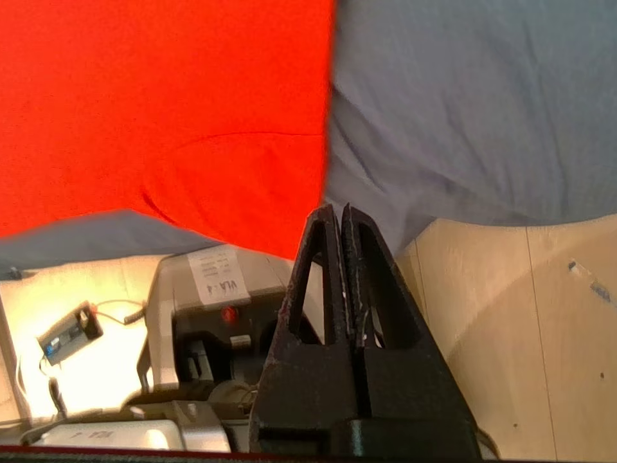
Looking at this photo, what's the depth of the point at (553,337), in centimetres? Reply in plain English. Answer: The point at (553,337) sits 79.6 cm from the camera.
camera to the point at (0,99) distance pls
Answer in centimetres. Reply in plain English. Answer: From the viewpoint of this photo, the point at (0,99) is 36.8 cm away.
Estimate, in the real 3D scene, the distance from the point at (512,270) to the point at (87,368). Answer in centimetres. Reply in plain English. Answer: The point at (512,270) and the point at (87,368) sit about 125.7 cm from each other.
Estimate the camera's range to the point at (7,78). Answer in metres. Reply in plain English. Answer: From where the picture was taken, the point at (7,78) is about 0.358 m away.
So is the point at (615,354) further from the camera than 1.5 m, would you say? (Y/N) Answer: N
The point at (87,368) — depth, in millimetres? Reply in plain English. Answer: Looking through the camera, the point at (87,368) is about 1293 mm away.
